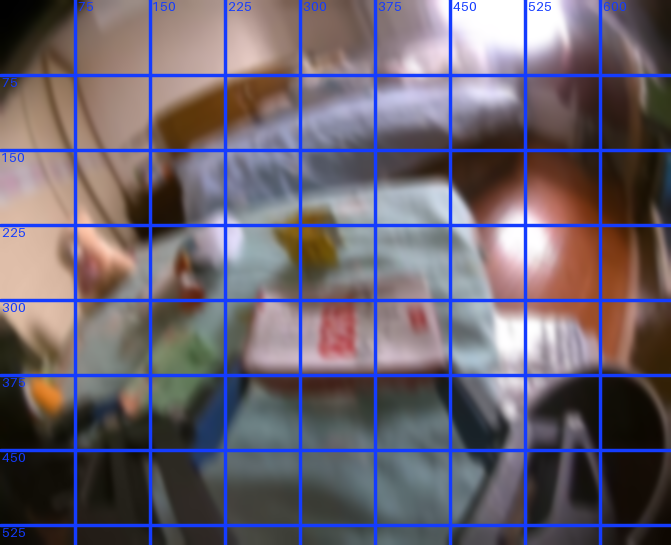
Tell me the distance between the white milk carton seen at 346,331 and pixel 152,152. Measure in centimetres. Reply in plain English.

Approximately 262.4 cm.

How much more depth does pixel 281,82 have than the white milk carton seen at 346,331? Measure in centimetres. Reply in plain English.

by 185.5 cm

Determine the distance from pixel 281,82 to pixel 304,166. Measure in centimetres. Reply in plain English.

Around 236.6 cm, point to point.

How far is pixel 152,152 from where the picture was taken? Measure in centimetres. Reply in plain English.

I'd estimate 163.9 cm.

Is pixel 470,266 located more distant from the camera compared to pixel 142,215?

no

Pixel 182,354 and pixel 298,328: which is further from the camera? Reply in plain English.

Pixel 182,354 is the farther one.

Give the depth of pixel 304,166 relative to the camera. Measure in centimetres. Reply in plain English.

About 53.7 cm.

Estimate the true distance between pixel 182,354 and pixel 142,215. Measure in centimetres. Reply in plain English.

The distance is about 222.5 cm.

